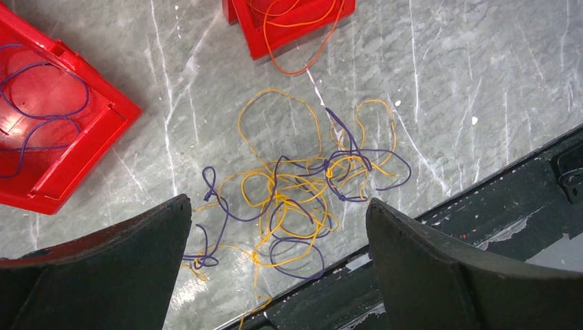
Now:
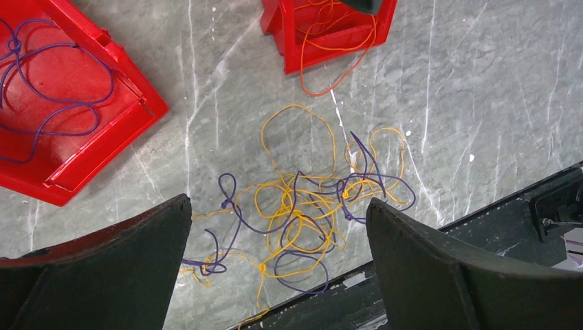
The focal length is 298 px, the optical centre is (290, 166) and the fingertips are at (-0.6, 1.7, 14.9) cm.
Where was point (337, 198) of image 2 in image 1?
[325, 179]
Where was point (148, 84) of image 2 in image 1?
[115, 89]
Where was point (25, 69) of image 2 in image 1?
[8, 92]
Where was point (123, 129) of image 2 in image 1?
[97, 135]
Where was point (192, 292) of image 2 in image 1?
[191, 287]
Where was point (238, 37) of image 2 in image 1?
[204, 31]
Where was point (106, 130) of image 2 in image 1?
[81, 138]
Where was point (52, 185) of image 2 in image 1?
[38, 195]
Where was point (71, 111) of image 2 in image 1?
[53, 125]
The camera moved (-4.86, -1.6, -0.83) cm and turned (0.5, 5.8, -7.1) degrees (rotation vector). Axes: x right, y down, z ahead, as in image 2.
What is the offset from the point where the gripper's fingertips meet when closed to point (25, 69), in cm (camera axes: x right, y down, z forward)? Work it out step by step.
Match in image 1: (8, 92)
Lens distortion: small
Corrected for the turn = (8, 92) rotated by (-0.5, -5.8, 7.1) degrees = (-41, 47)
Shift in x = -41 - 25 = -66 px
Pixels from centre = -41 - 290 = -331 px
Depth = (focal length * move right - pixels from centre * move ahead) / shift = (298 * (-4.86) - (-331) * (-0.83)) / (-66) = (-1448.28 - 274.73) / (-66) = -1723.01 / (-66) = 26.1 cm
Right of the camera: about -23.5 cm
Down from the camera: about -8.7 cm
From the fingertips = (right, down, depth) - fingertips = (-23.5, -8.7, 26.1) - (-0.6, 1.7, 14.9) = (-22.9, -10.4, 11.2) cm
Between the fingers? no
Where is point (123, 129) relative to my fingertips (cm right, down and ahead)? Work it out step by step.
Match in image 1: (97, 135)
Lens distortion: small
Corrected for the turn = (97, 135) rotated by (-0.5, -5.8, 7.1) degrees = (57, 108)
Shift in x = 57 - 123 = -66 px
Pixels from centre = 57 - 290 = -233 px
Depth = (focal length * move right - pixels from centre * move ahead) / shift = (298 * (-4.86) - (-233) * (-0.83)) / (-66) = (-1448.28 - 193.39) / (-66) = -1641.67 / (-66) = 24.9 cm
Right of the camera: about -14.2 cm
Down from the camera: about -3.1 cm
From the fingertips = (right, down, depth) - fingertips = (-14.2, -3.1, 24.9) - (-0.6, 1.7, 14.9) = (-13.6, -4.8, 10.0) cm
Between the fingers? no
